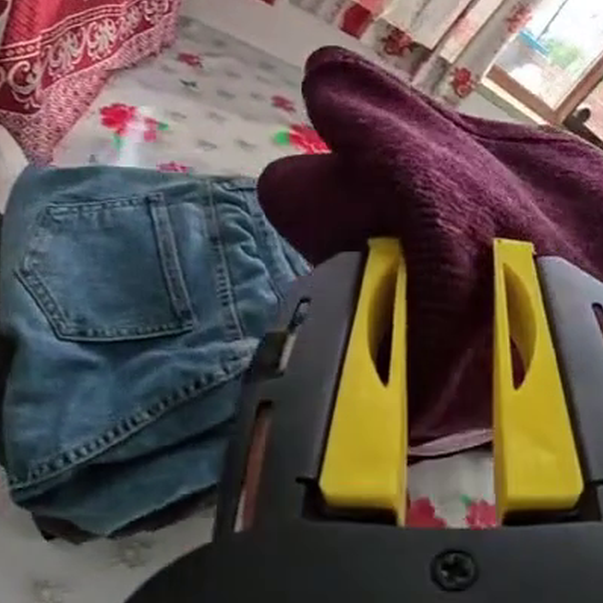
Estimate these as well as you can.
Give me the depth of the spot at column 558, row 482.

It's about 5.8 cm away.

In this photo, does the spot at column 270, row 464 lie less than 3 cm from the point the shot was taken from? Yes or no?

no

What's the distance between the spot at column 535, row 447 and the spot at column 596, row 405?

approx 1.5 cm

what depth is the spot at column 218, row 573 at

Its depth is about 5.7 cm.

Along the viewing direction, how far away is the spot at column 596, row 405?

Approximately 6.4 cm.

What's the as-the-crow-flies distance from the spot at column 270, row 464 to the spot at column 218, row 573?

About 2.2 cm, straight-line.

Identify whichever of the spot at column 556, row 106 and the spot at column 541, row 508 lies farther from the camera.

The spot at column 556, row 106 is further.

